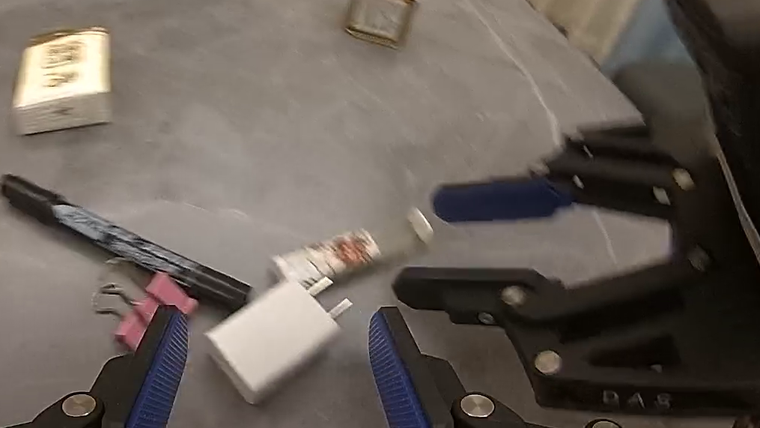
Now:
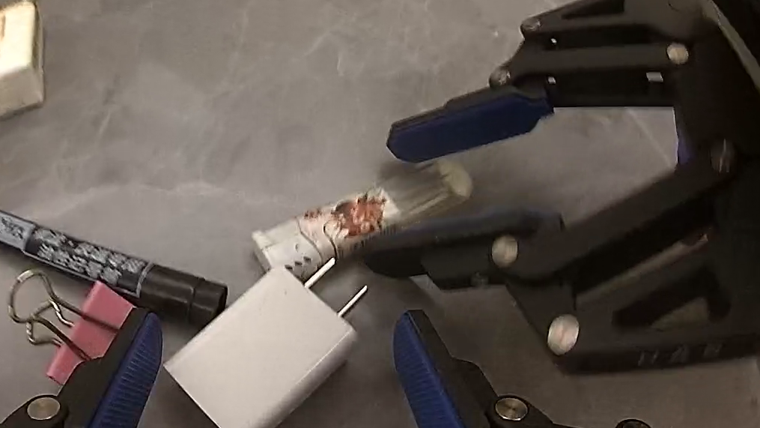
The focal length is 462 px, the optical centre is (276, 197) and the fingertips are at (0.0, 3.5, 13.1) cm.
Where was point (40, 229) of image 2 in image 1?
[114, 227]
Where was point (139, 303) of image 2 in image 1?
[189, 292]
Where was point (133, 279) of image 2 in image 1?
[186, 274]
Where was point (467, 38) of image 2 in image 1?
[455, 117]
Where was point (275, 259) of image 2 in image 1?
[289, 274]
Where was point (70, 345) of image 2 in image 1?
[139, 316]
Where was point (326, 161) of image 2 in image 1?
[332, 208]
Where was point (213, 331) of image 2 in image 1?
[239, 317]
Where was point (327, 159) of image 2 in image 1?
[332, 206]
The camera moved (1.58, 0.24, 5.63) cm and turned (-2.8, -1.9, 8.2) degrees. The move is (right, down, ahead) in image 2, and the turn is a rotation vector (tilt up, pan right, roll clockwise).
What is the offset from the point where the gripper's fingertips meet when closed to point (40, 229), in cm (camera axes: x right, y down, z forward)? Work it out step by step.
In image 1: (114, 227)
Lens distortion: too large to triangulate
Estimated depth: about 13.7 cm
Right of the camera: about -7.8 cm
Down from the camera: about 1.1 cm
Offset = (right, down, depth) - fingertips = (-7.8, 1.1, 13.7) - (0.0, 3.5, 13.1) = (-7.8, -2.4, 0.6) cm
Would closing now pinch that exact spot? no
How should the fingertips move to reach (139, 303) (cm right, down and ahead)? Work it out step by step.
In image 1: (189, 292)
Lens distortion: small
Without the rotation = (189, 292) rotated by (2.8, 1.9, -8.2) degrees = (218, 278)
Disparity in x = 218 - 139 = 79 px
Pixels from centre = 218 - 276 = -58 px
Depth = (focal length * move right - pixels from centre * move ahead) / disparity = (462 * 1.58 - (-58) * 5.63) / 79 = (729.96 - (-326.54)) / 79 = 1056.5 / 79 = 13.4 cm
Right of the camera: about -4.2 cm
Down from the camera: about 3.2 cm
Offset = (right, down, depth) - fingertips = (-4.2, 3.2, 13.4) - (0.0, 3.5, 13.1) = (-4.2, -0.3, 0.3) cm
Would closing now pinch that exact spot? maybe
